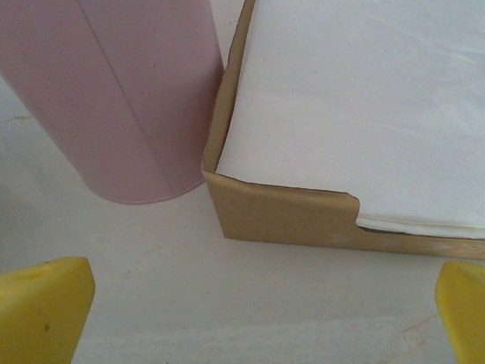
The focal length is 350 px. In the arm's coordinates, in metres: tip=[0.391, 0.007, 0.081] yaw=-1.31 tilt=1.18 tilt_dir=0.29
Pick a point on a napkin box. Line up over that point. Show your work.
Napkin box: pixel (278, 206)
Where the gripper would land: (275, 338)
Gap right in the picture ≈ 0.004 m
Gap up in the picture ≈ 0.038 m
Picture right, in the arm's axes = (cos(yaw), sin(yaw)) = (cos(-1.31), sin(-1.31)) = (0.258, -0.966)
Picture up, in the arm's axes = (-sin(yaw), cos(yaw)) = (0.966, 0.258)
Move = gap right × picture right + gap up × picture up = 0.004 × (0.258, -0.966) + 0.038 × (0.966, 0.258) = (0.038, 0.006) m
Target = tip + move = (0.391, 0.007) + (0.038, 0.006) = (0.429, 0.013) m
Distance to move = √(0.038² + 0.006²) = 0.038 m
Lined up before moving (within 0.02 m)? 0.038 ≥ 0.02, so no
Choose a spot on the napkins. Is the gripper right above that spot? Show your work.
Napkins: pixel (393, 91)
Where the gripper would land: (275, 338)
Gap right in the picture ≈ 0.064 m
Gap up in the picture ≈ 0.102 m
Picture right, in the arm's axes = (cos(yaw), sin(yaw)) = (cos(-1.31), sin(-1.31)) = (0.258, -0.966)
Picture up, in the arm's axes = (-sin(yaw), cos(yaw)) = (0.966, 0.258)
Move = gap right × picture right + gap up × picture up = 0.064 × (0.258, -0.966) + 0.102 × (0.966, 0.258) = (0.115, -0.036) m
Target = tip + move = (0.391, 0.007) + (0.115, -0.036) = (0.506, -0.029) m
Distance to move = √(0.115² + (-0.036)²) = 0.121 m
Lined up (within 0.02 m)? 0.121 ≥ 0.02, so no
